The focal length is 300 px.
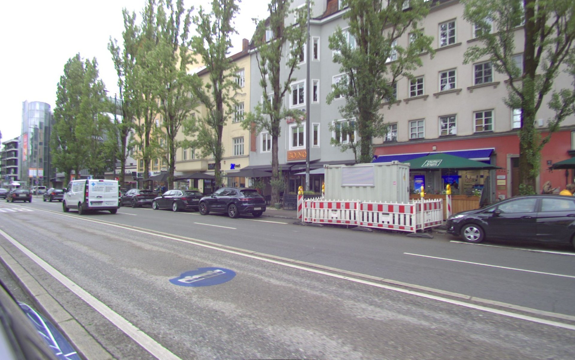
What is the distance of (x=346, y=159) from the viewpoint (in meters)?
24.4

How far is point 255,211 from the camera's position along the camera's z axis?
15.7 metres

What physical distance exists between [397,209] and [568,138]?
1276 cm

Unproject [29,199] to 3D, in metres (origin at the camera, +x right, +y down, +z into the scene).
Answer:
(-25.79, 2.04, 30.35)

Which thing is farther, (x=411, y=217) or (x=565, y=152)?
(x=565, y=152)

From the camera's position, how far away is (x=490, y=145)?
1805 centimetres

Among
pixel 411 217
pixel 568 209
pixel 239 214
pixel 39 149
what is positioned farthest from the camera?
pixel 39 149

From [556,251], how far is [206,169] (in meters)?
34.0

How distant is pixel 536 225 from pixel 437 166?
5940 mm

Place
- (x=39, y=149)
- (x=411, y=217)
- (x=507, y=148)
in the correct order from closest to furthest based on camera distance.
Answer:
(x=411, y=217) < (x=507, y=148) < (x=39, y=149)

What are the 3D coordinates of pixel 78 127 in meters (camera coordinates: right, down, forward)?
(-31.52, -7.64, 46.17)

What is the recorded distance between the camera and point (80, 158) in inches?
2009

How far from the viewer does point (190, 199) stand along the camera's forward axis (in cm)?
1950

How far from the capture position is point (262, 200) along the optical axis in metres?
15.9

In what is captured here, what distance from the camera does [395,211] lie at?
411 inches

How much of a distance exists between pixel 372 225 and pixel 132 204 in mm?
20163

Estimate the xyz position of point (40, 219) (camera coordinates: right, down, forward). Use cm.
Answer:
(-1089, 175, 1344)

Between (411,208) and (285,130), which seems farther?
(285,130)

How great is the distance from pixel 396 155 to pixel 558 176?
868 centimetres

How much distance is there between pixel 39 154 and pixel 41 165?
9.37 ft

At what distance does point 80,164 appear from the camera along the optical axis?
2007 inches

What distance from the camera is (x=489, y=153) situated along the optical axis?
55.9 ft

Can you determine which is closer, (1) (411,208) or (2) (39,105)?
(1) (411,208)
